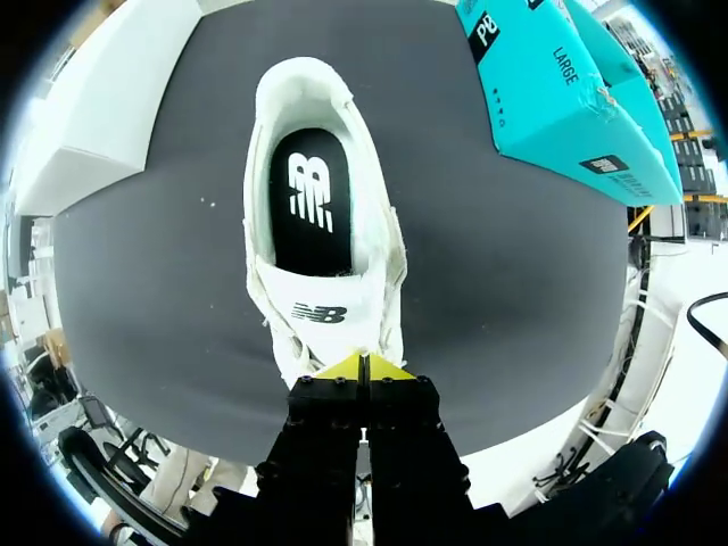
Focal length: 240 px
Of the point at x=476, y=395 and the point at x=400, y=73, the camera is closer to the point at x=400, y=73.
The range from the camera to the point at x=240, y=191 is 19.6 cm.
The camera sees the point at x=232, y=160 at a depth of 19.1 cm.
